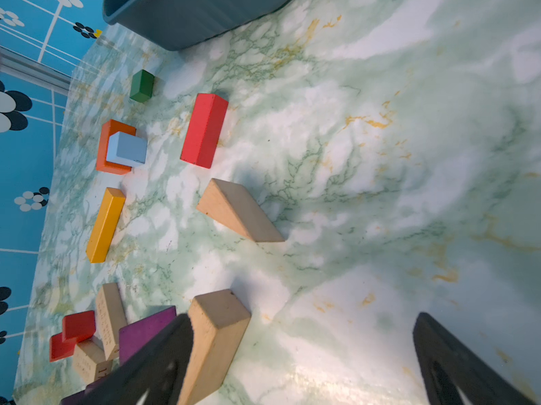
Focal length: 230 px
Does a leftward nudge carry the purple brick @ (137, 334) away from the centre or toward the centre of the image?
away from the centre
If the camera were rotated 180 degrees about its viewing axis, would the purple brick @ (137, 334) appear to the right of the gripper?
yes
